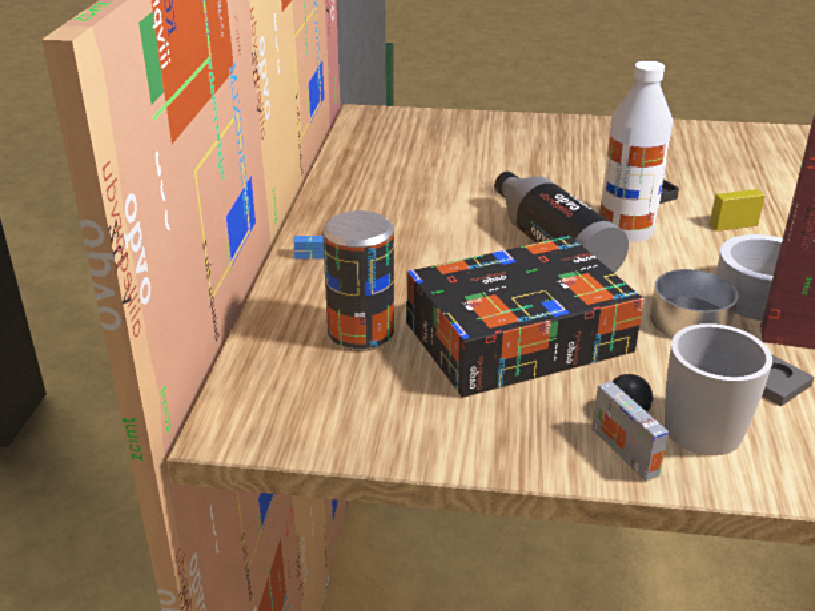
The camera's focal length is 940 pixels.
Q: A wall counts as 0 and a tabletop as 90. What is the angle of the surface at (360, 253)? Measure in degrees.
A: ~1°
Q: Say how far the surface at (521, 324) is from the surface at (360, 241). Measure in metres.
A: ~0.161m
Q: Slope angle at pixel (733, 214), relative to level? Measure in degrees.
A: ~90°
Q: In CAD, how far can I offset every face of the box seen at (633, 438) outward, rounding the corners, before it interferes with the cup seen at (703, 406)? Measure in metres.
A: ~0.033m
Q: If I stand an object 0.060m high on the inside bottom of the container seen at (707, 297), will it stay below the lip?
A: no
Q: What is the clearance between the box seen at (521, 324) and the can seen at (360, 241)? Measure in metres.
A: ~0.015m
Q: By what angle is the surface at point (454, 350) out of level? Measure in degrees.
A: ~90°
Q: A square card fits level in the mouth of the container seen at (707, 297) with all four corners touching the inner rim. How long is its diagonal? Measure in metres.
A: ~0.075m
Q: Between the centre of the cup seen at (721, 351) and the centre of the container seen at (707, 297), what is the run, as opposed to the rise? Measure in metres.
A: ~0.170m
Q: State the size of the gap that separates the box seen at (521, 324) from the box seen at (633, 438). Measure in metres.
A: ~0.080m
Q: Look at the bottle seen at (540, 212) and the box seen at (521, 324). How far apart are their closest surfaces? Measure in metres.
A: ~0.005m
